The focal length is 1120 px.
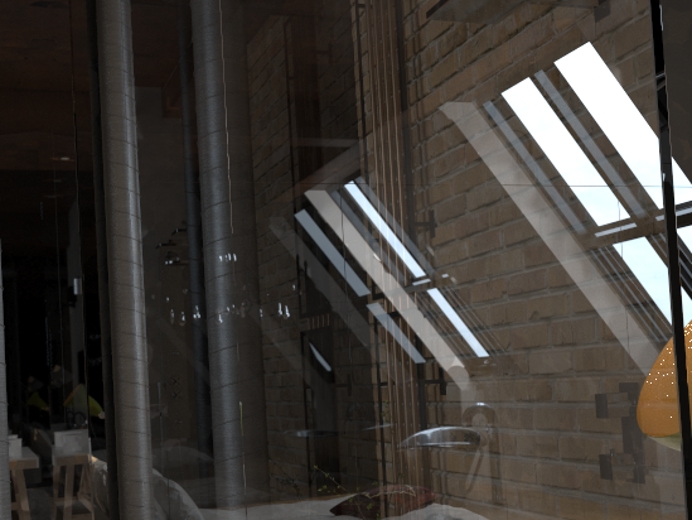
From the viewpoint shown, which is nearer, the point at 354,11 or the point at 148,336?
the point at 354,11

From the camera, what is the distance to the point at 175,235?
2.70 metres

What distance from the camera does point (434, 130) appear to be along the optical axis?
3.80 ft

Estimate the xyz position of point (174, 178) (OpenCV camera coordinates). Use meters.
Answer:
(-0.40, -0.19, 2.70)

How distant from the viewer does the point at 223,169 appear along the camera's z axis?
2165mm

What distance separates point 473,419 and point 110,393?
3.36 m

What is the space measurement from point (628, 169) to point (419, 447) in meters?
0.51

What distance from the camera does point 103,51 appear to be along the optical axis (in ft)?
13.7

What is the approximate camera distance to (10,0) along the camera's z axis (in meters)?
4.33

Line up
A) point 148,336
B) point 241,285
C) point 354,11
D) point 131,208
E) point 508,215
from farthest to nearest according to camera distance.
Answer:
point 131,208 → point 148,336 → point 241,285 → point 354,11 → point 508,215

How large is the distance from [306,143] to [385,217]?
13.5 inches

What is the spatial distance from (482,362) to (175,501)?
75.6 inches

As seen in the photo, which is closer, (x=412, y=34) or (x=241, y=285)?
(x=412, y=34)

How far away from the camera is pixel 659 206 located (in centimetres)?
77

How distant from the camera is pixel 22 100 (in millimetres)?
4305

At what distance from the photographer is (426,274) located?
119 centimetres

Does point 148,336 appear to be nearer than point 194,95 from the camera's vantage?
No

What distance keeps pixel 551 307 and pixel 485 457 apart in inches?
7.9

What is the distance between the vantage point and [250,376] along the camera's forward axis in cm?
200

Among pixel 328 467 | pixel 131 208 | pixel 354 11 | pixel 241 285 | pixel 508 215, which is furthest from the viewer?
pixel 131 208

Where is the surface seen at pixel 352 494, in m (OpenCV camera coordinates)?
(0.01, 0.30, 1.45)

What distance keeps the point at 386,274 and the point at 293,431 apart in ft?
1.65

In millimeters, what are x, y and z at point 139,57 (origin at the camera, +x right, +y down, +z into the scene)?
(-566, -557, 3196)
